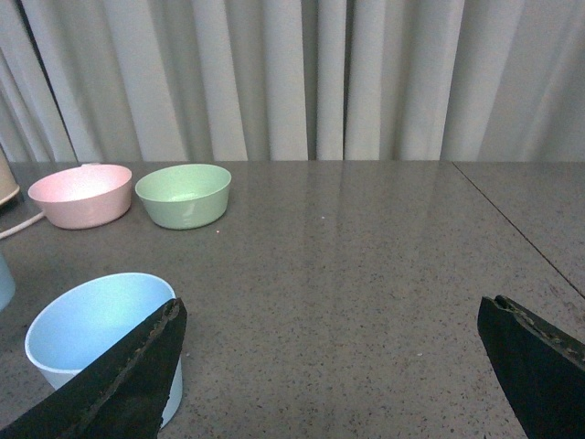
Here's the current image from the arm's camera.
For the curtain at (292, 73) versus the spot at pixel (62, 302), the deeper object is the curtain at (292, 73).
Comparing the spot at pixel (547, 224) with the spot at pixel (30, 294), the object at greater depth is the spot at pixel (547, 224).
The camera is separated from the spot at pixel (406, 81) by 61.2 cm.
